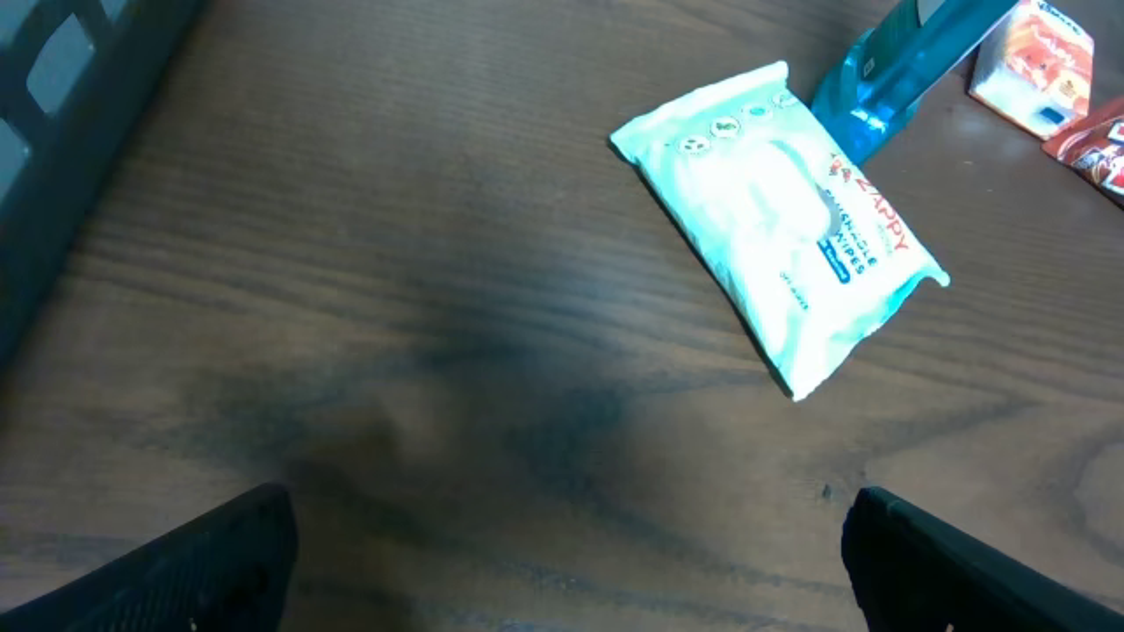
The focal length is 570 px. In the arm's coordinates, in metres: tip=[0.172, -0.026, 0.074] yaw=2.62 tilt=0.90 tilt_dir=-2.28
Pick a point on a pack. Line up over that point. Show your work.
Pack: at (782, 222)
Where the gripper would land: (496, 544)
Gap right in the image ≈ 0.098 m
Gap up in the image ≈ 0.113 m
Image right, in the arm's axes = (cos(yaw), sin(yaw)) = (cos(2.62), sin(2.62)) = (-0.867, 0.498)
Image up, in the arm's axes = (-sin(yaw), cos(yaw)) = (-0.498, -0.867)
Move = gap right × image right + gap up × image up = 0.098 × (-0.867, 0.498) + 0.113 × (-0.498, -0.867) = (-0.141, -0.049) m
New position = tip + move = (0.172, -0.026) + (-0.141, -0.049) = (0.031, -0.075) m
Distance to move = √((-0.141)² + (-0.049)²) = 0.149 m
Already lined up (within 0.02 m)? 0.149 ≥ 0.02, so no
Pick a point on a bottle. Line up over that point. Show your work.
Bottle: at (907, 71)
Where the gripper would land: (496, 544)
Gap right in the image ≈ 0.150 m
Gap up in the image ≈ 0.177 m
Image right, in the arm's axes = (cos(yaw), sin(yaw)) = (cos(2.62), sin(2.62)) = (-0.867, 0.498)
Image up, in the arm's axes = (-sin(yaw), cos(yaw)) = (-0.498, -0.867)
Move = gap right × image right + gap up × image up = 0.150 × (-0.867, 0.498) + 0.177 × (-0.498, -0.867) = (-0.218, -0.079) m
New position = tip + move = (0.172, -0.026) + (-0.218, -0.079) = (-0.046, -0.105) m
Distance to move = √((-0.218)² + (-0.079)²) = 0.232 m
Already lined up (within 0.02 m)? 0.232 ≥ 0.02, so no
